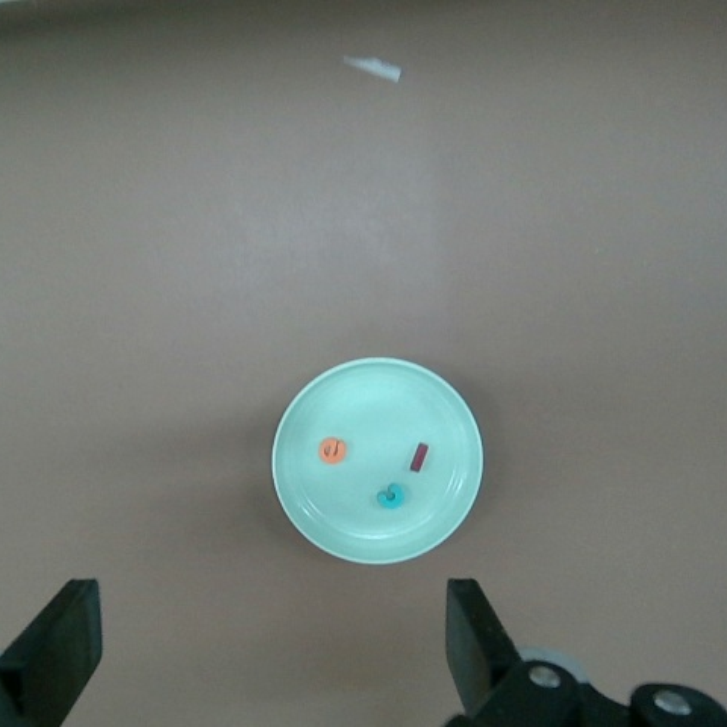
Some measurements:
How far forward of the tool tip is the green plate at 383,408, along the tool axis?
Looks like 40.2 cm.
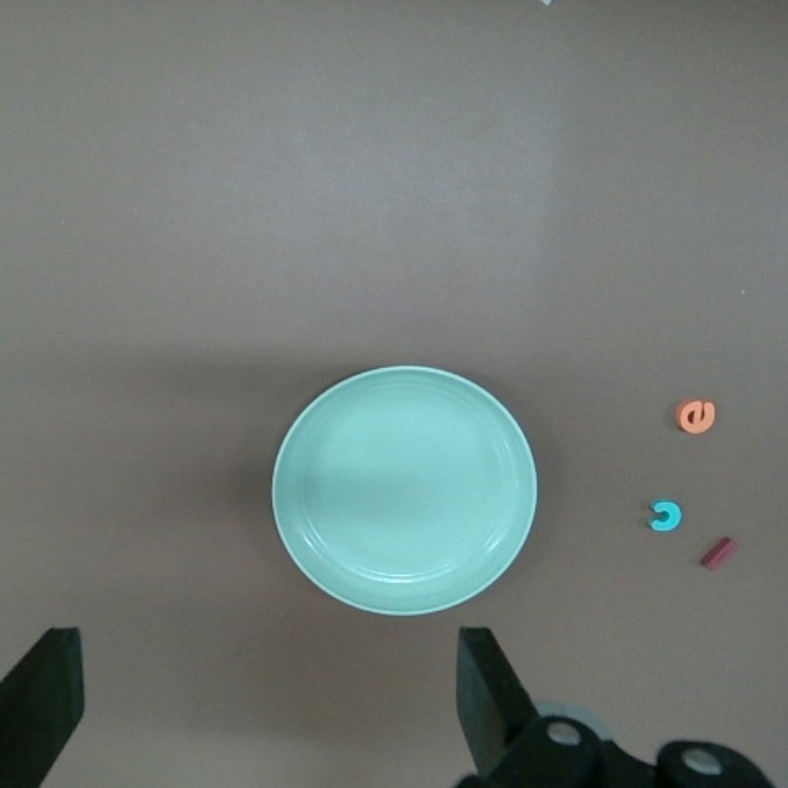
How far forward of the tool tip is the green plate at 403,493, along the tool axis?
Looks like 33.2 cm.
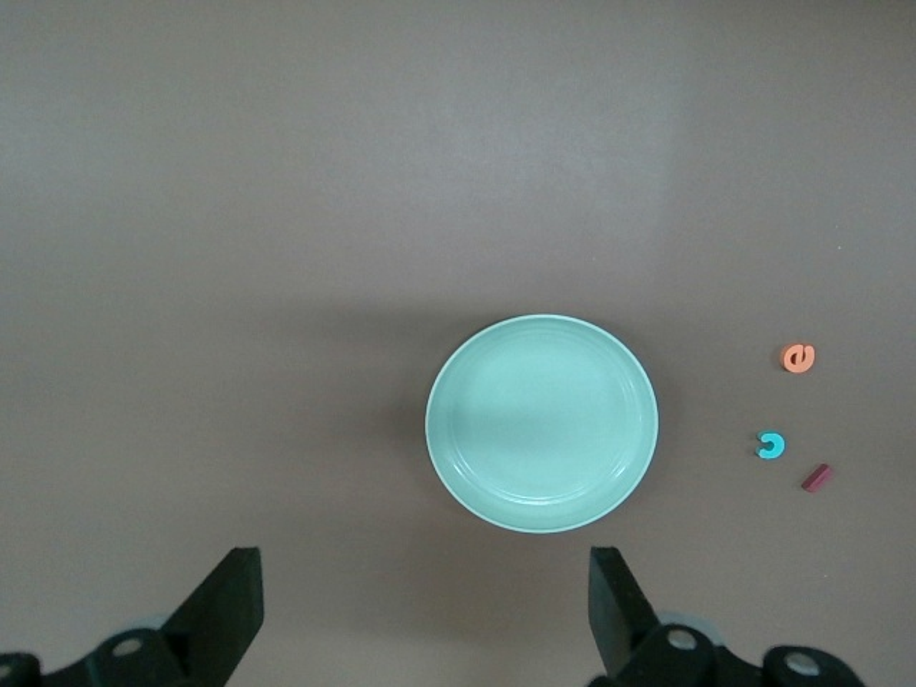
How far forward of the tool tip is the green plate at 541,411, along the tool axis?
Looks like 32.7 cm.
